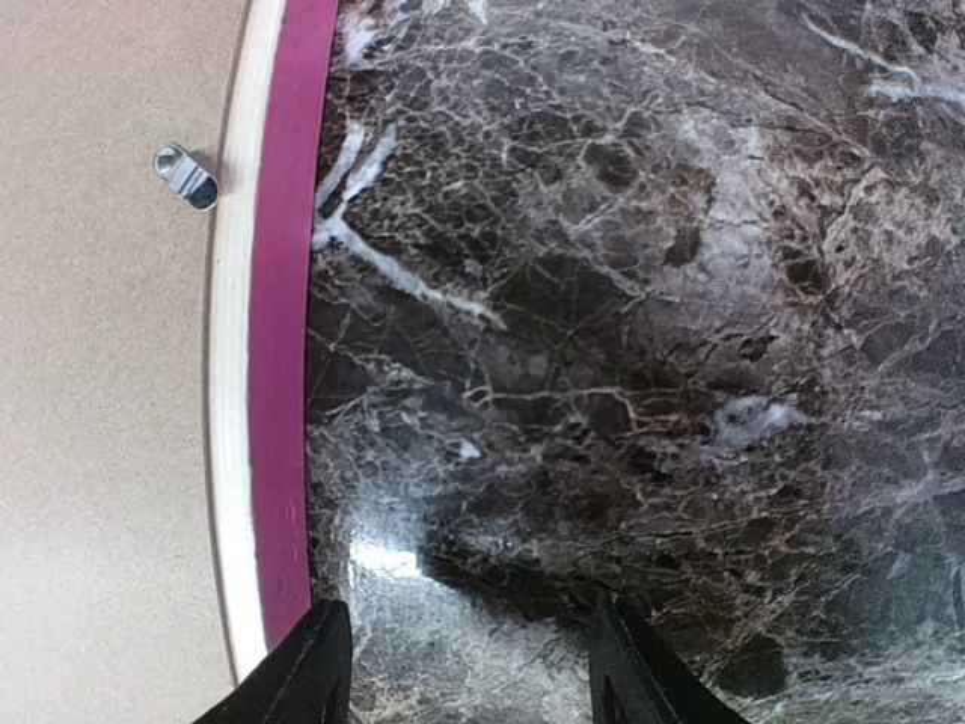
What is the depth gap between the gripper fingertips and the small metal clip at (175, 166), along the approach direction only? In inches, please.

Around 1.6in to go.

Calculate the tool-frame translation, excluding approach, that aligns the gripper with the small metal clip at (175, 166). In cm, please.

It's 6.4cm left and 8.5cm up.

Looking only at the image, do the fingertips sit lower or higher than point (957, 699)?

The fingertips are higher in the image.

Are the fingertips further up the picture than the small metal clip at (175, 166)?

No.

